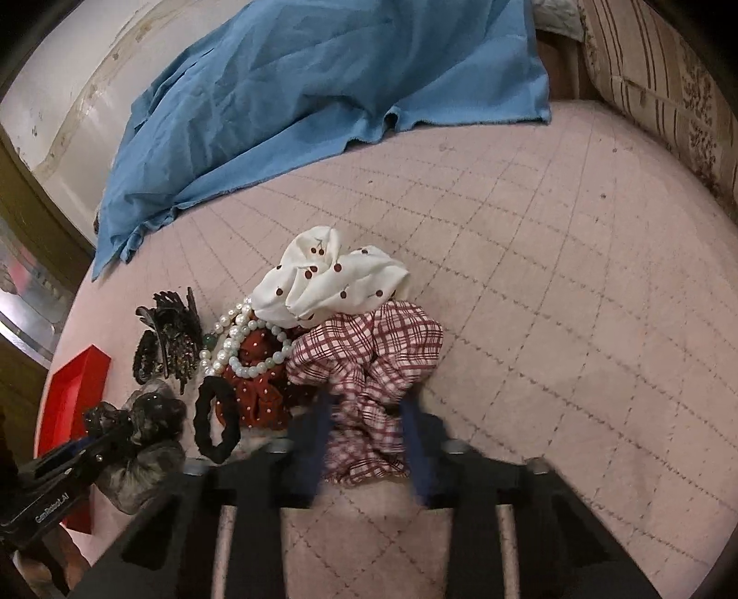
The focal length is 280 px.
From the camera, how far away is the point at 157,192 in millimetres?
399

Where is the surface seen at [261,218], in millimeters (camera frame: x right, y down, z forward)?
(-112, -109, 282)

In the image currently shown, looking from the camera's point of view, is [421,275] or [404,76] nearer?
[421,275]

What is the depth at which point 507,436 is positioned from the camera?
10.8 centimetres

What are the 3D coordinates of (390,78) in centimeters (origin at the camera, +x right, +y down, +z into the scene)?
(3.6, -33.1, 28.4)

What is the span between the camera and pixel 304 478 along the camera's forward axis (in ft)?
0.204

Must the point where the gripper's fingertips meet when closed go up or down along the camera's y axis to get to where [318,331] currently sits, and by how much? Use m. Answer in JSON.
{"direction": "up", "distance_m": 0.031}

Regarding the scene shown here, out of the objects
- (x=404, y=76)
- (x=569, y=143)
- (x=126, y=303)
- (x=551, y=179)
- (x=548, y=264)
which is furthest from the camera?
(x=126, y=303)

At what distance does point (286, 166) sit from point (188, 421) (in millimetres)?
334

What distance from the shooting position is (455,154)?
237 mm

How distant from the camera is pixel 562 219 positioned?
15.6 cm

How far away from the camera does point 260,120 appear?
0.326 meters

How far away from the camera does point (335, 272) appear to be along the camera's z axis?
115mm

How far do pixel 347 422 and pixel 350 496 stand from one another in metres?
0.045

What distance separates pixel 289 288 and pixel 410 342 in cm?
5.7

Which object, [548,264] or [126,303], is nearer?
[548,264]

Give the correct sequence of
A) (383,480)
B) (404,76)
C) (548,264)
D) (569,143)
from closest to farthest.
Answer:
(383,480) < (548,264) < (569,143) < (404,76)

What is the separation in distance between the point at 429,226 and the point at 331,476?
171mm

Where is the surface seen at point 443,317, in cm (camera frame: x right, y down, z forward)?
(4.4, -0.1, 15.1)

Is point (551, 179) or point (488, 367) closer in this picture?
point (488, 367)

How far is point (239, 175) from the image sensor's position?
370mm

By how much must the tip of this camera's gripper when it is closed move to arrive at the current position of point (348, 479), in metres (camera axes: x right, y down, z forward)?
(-0.008, 0.035, -0.018)

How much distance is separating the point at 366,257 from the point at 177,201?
511 mm

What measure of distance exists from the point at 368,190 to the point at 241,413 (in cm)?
21.2

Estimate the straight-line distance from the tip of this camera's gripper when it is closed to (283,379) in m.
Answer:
0.040

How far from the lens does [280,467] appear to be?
0.066 m

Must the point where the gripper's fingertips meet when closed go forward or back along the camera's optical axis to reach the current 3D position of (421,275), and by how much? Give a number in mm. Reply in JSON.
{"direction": "forward", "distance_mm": 42}
